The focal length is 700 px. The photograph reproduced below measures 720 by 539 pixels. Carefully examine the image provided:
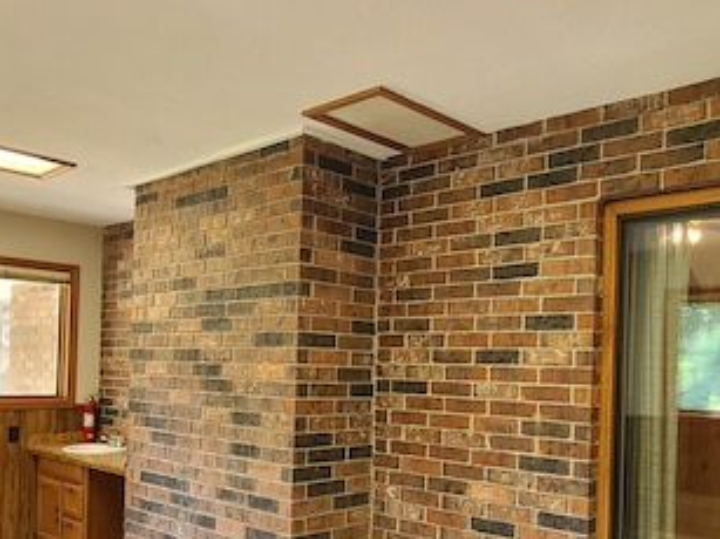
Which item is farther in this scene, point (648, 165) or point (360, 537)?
point (360, 537)

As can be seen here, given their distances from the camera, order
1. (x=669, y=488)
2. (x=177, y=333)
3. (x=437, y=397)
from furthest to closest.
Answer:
(x=177, y=333) → (x=437, y=397) → (x=669, y=488)

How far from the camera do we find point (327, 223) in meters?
3.42

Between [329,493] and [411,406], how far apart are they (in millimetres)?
573

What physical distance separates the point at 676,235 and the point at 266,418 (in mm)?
1964

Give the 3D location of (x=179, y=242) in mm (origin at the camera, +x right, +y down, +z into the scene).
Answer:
(-996, -128, 3992)

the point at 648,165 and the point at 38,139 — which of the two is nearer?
the point at 648,165

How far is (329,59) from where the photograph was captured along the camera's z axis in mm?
2571

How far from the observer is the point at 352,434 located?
3.40 meters

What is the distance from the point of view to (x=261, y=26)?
92.3 inches

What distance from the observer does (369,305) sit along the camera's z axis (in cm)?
355

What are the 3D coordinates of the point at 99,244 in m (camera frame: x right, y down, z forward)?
(-2.10, -0.17, 5.85)

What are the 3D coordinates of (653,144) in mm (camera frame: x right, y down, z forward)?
(1117, -463, 2697)

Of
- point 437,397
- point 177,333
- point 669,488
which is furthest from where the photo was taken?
point 177,333

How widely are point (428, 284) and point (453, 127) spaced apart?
725 millimetres

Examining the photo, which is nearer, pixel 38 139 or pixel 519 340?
pixel 519 340

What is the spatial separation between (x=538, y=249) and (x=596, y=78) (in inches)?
27.9

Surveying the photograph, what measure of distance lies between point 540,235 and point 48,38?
1959 millimetres

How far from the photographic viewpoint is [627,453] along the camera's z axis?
107 inches

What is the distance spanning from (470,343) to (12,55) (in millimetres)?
2088

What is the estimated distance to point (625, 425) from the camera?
2.73 meters

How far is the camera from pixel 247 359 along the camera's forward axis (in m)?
3.44

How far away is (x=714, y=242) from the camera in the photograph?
2.63 metres
